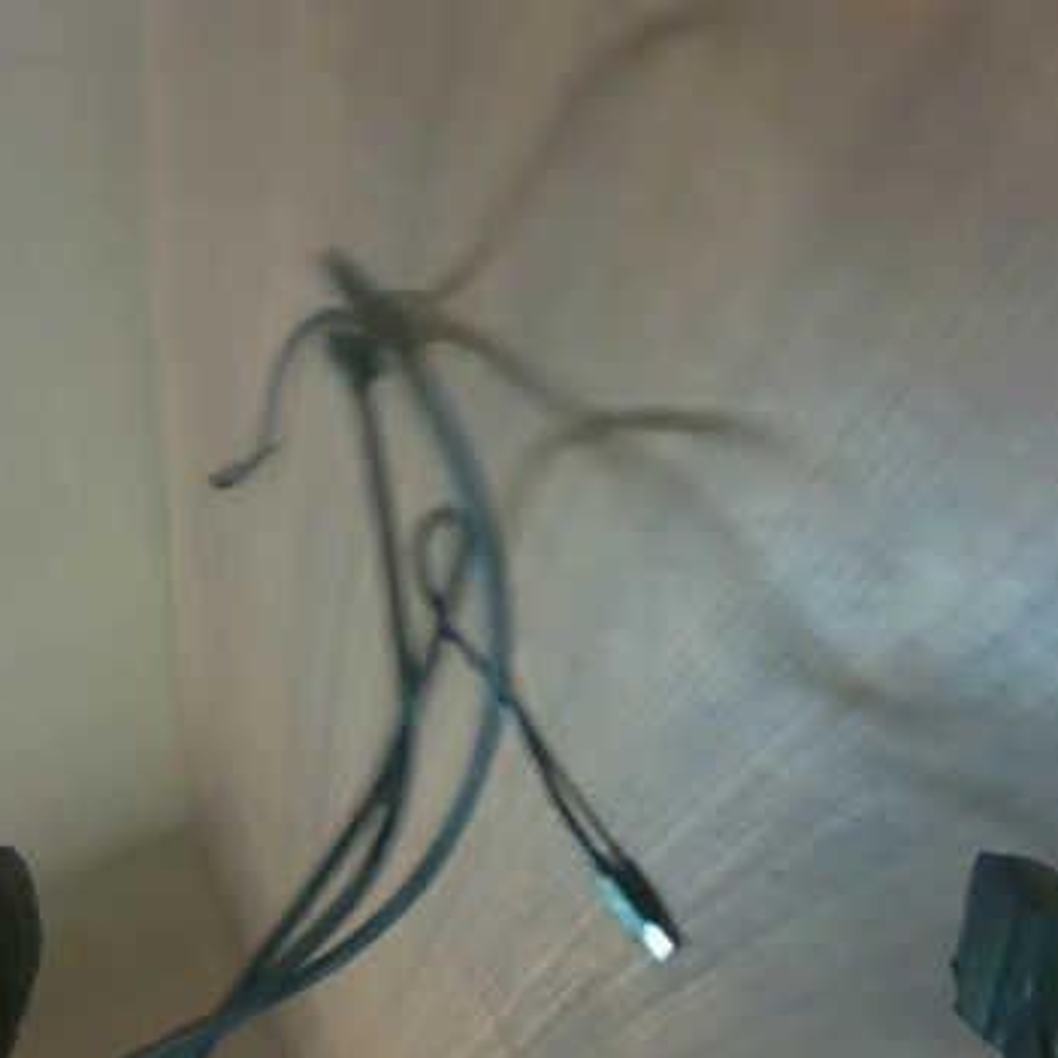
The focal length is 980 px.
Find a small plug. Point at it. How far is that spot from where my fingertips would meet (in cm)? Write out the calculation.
Where the fingertips would meet: at (511, 901), depth ≈ 9.5 cm
Small plug: at (627, 890), depth ≈ 24.5 cm
Ahead = object depth − fingertip depth = 24.5 − 9.5 = 15.0 cm
Right of the fingertips ≈ 2.9 cm
Down from the fingertips ≈ 5.2 cm
Straight-line distance = √(ahead² + right² + down²) = √(15.0² + 2.9² + 5.2²) = 16.1 cm
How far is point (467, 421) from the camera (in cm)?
25.2
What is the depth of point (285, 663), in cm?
48.2
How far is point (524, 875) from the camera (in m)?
0.298
